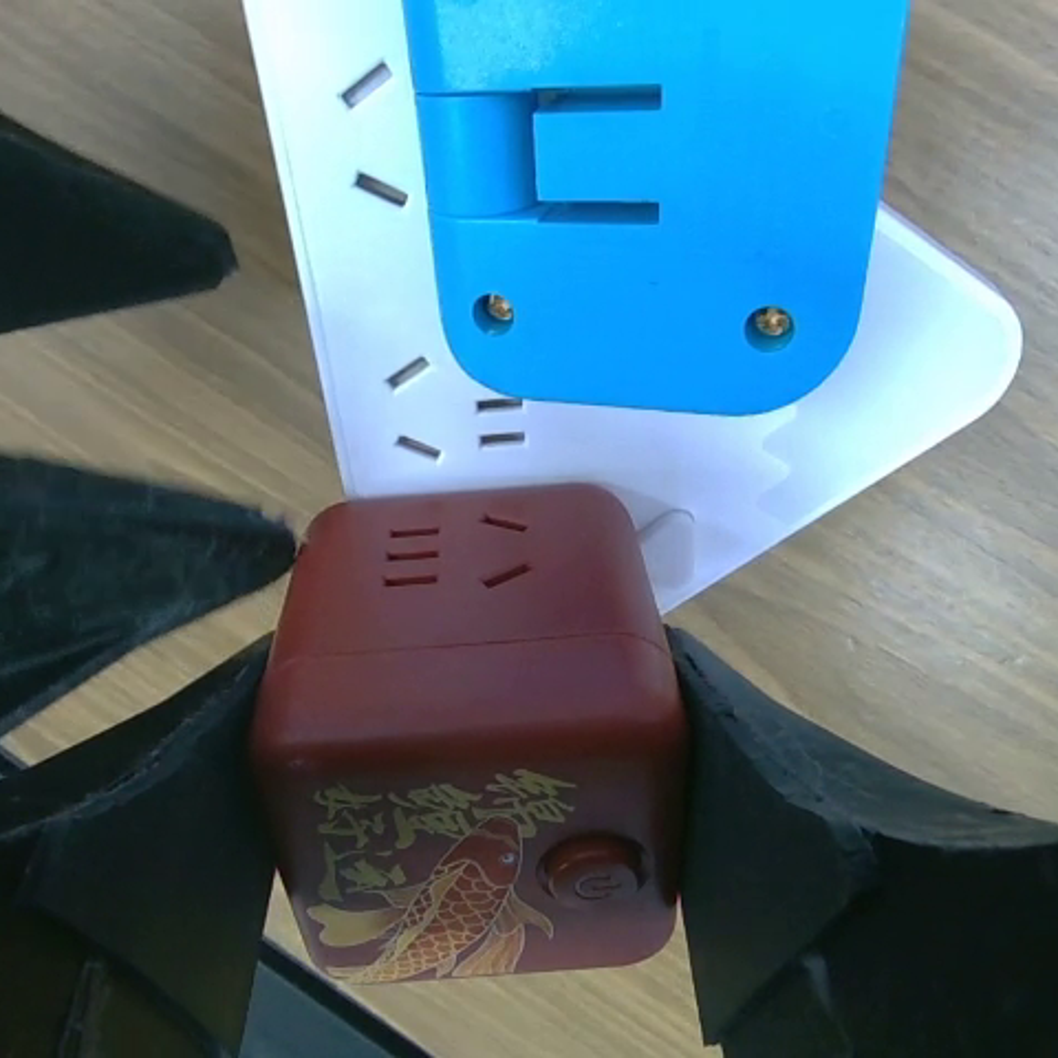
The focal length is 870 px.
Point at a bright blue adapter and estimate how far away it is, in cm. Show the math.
Position in the image: (653, 175)
Edges: (430, 207), (876, 207)
Size in the image = 876 - 430 = 446 px
Actual size ~ 5.2 cm
Depth = focal length * actual size / size in the image = 870 * 5.2 / 446 = 10.1 cm
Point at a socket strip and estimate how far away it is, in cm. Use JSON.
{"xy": [717, 490], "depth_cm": 14.6}
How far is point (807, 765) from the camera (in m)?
0.086
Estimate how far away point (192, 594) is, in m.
0.130
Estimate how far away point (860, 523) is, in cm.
20.5
